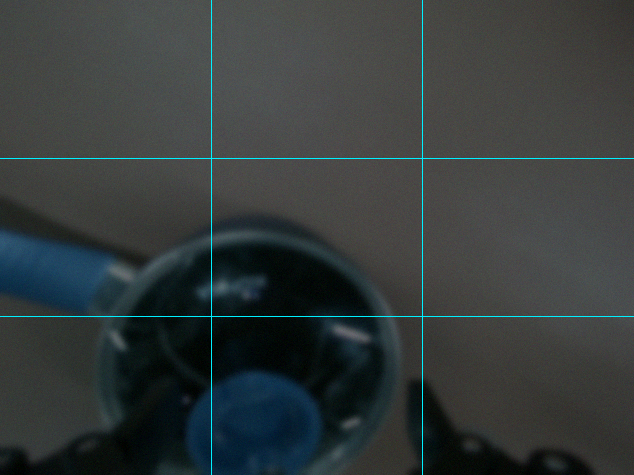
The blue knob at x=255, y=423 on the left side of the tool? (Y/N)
Y
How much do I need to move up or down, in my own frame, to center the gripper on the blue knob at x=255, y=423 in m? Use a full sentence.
The vertical component of the blue knob at x=255, y=423's offset from the gripper axis, in the wrist image, is 0.025 m down.
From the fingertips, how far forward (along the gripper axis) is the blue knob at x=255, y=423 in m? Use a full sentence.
Depth-wise, along the approach, the blue knob at x=255, y=423 lies in front of the fingers by 0.013 m.
